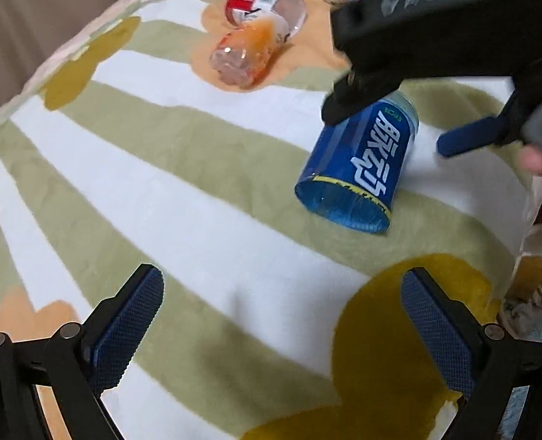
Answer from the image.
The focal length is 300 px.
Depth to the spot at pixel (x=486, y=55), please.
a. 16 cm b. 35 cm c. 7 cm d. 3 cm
c
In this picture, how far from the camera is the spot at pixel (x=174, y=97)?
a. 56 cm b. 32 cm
b
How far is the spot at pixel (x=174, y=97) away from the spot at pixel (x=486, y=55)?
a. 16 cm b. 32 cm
b
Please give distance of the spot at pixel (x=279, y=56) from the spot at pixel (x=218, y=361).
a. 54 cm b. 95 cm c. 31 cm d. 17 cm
c
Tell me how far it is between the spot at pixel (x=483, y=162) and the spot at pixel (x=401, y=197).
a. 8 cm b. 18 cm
a
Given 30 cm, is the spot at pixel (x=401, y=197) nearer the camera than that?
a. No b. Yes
b
